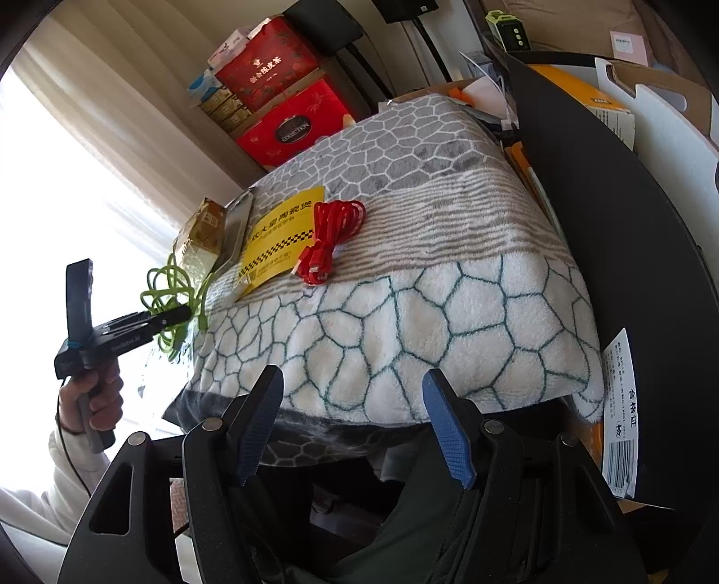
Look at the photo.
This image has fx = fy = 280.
Between the surface at (226, 140) and the surface at (292, 414), what's the distance, in centimetres? Reply in plain English. Answer: Just about 89.7 cm.
Between the surface at (551, 382) and the surface at (212, 83), what's the distance, in centimetres? Reply in plain English. Answer: Just about 101.9 cm.
Between the surface at (409, 347) and the surface at (469, 415), what's the distance, in centimetres? Reply in plain English. Answer: Just about 6.8 cm.
How far does the camera sit from the surface at (409, 347), in centimetres? Reply in plain English. Answer: Somewhere near 14.6 cm.
Range to the surface at (292, 414), in centimetres? Reply in plain English. Answer: Approximately 16.9 cm.
Report the depth difference of the surface at (458, 137) with respect to the surface at (469, 415). Measure in centimetres. Reply in plain English. Answer: Depth difference is 14.1 cm.
hey which is further back, the surface at (226, 140) or the surface at (551, 382)
Reply in plain English. Answer: The surface at (226, 140), I'd say.
